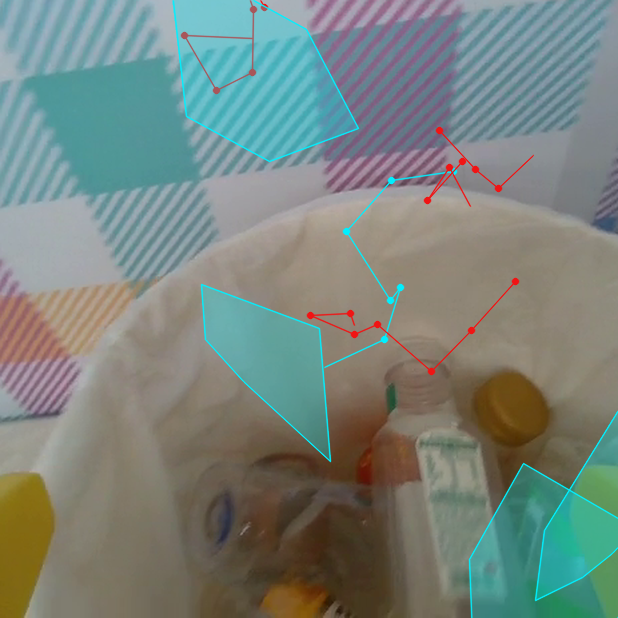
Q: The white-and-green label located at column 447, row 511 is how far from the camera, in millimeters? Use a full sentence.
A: The camera's distance to the white-and-green label located at column 447, row 511 comes out to 244 mm.
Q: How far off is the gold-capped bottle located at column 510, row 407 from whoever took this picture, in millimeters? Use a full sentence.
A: The z-distance from the camera to the gold-capped bottle located at column 510, row 407 is 288 mm.
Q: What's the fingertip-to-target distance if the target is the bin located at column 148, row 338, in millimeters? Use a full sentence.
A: The straight-line distance between the gripper tips and the bin located at column 148, row 338 is 152 mm.
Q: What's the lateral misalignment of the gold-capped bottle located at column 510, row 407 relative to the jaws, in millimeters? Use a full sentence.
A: Measured left/right from the fingertips, the gold-capped bottle located at column 510, row 407 sits 113 mm to the right.
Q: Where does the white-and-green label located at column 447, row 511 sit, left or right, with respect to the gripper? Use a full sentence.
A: For alignment with the white-and-green label located at column 447, row 511, the direction of travel is right.
